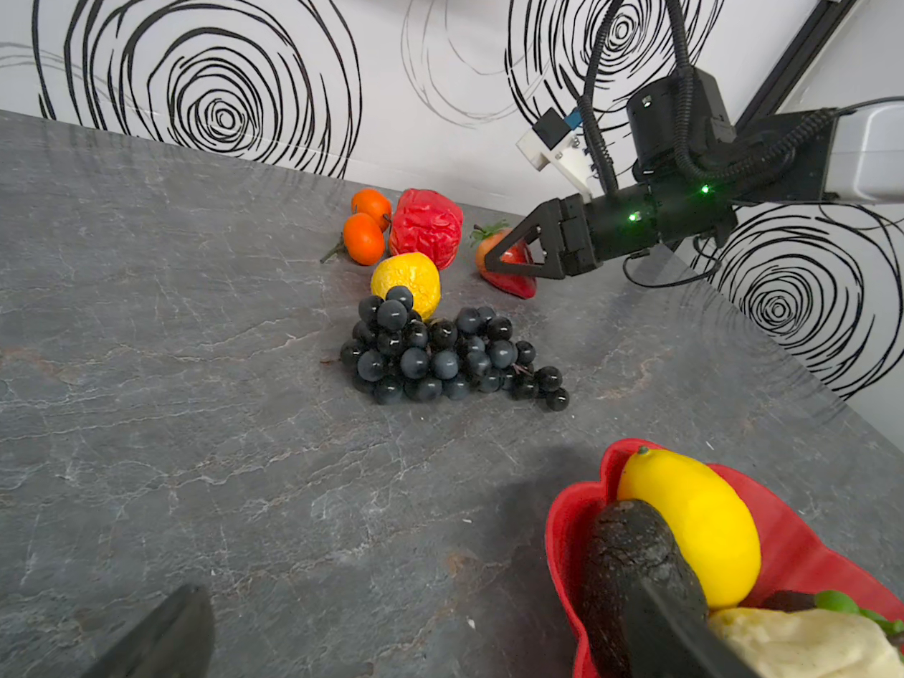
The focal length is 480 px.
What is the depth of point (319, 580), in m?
0.228
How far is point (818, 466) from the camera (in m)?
0.475
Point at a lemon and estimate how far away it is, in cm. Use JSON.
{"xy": [686, 492], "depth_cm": 25.5}
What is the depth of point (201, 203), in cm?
42.3
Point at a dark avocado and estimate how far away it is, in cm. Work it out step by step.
Position in the image: (634, 551)
Endpoints: (580, 616), (683, 558)
Size in the image = √((683 - 580)² + (616 - 558)²) = 118 px
True size ≈ 5.5 cm
Depth = focal length · true size / size in the image = 480 · 5.5 / 118 = 22.4 cm
